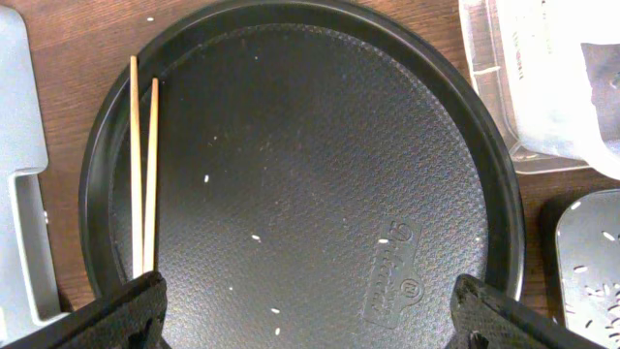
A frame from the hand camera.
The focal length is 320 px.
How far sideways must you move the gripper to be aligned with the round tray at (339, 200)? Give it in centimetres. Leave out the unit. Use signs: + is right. 2.4
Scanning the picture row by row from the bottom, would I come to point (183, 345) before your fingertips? yes
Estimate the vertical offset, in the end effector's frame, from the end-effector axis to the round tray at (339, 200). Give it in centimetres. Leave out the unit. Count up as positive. -4.6
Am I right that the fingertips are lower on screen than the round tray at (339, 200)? yes
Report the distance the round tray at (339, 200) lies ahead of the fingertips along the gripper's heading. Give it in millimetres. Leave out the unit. 138
